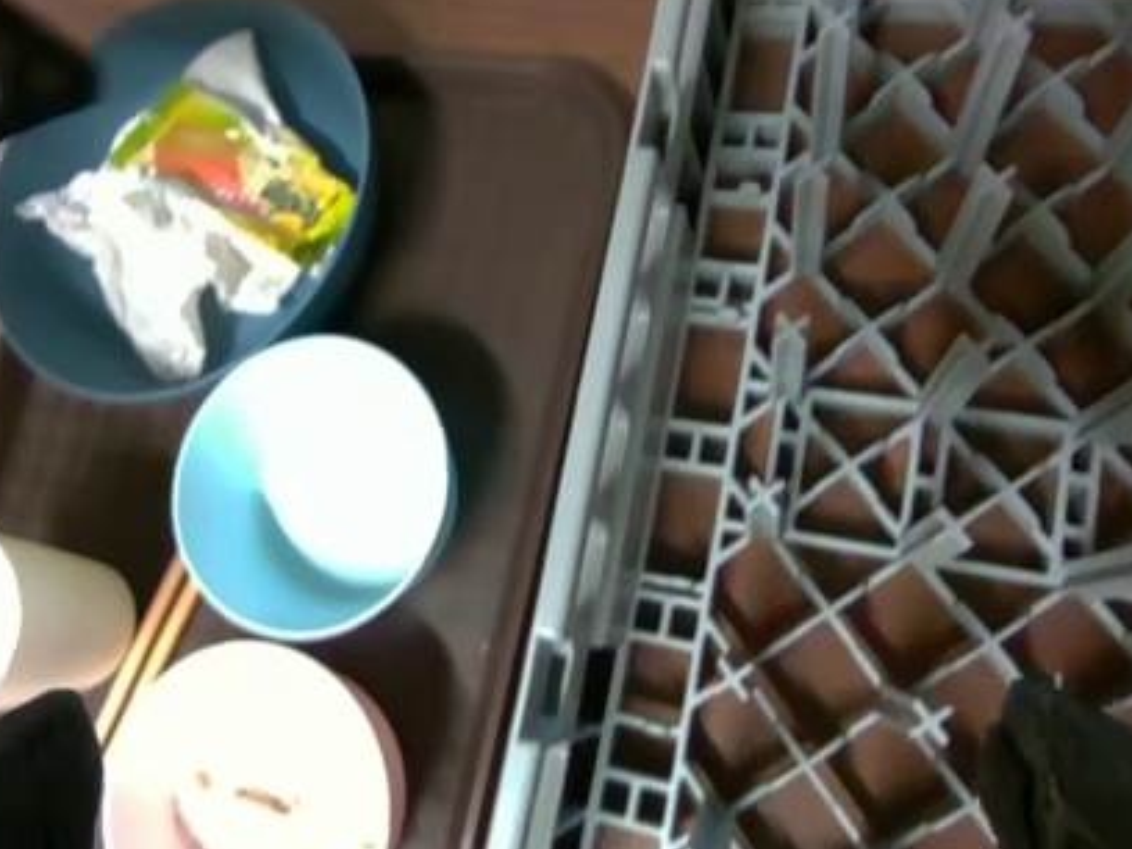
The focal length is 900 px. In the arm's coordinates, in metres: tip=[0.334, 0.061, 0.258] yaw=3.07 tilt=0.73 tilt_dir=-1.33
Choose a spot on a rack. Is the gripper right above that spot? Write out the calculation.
Rack: at (980, 356)
Going straight down, the gripper lands at: (710, 699)
Error right in the picture ≈ 0.089 m
Error up in the picture ≈ 0.101 m
Picture right, in the arm's axes = (cos(yaw), sin(yaw)) = (cos(3.07), sin(3.07)) = (-0.997, 0.072)
Picture up, in the arm's axes = (-sin(yaw), cos(yaw)) = (-0.072, -0.997)
Move = error right × picture right + error up × picture up = 0.089 × (-0.997, 0.072) + 0.101 × (-0.072, -0.997) = (-0.096, -0.094) m
Target = tip + move = (0.334, 0.061) + (-0.096, -0.094) = (0.238, -0.033) m
Length of the move = √((-0.096)² + (-0.094)²) = 0.134 m
Lined up (within 0.02 m)? 0.134 ≥ 0.02, so no
